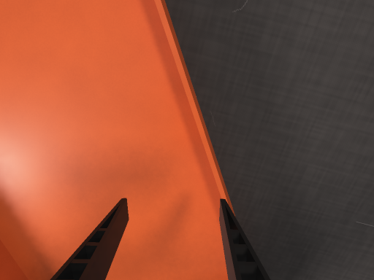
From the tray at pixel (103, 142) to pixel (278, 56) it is 126 mm.
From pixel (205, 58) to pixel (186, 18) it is 25 mm.
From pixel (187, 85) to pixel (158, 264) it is 152 mm.
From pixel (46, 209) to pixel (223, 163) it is 143 mm.
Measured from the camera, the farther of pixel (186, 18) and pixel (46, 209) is pixel (46, 209).
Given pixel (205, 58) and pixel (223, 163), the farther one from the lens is pixel (223, 163).
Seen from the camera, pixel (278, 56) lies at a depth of 140 mm.
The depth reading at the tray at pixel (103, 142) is 164 mm.
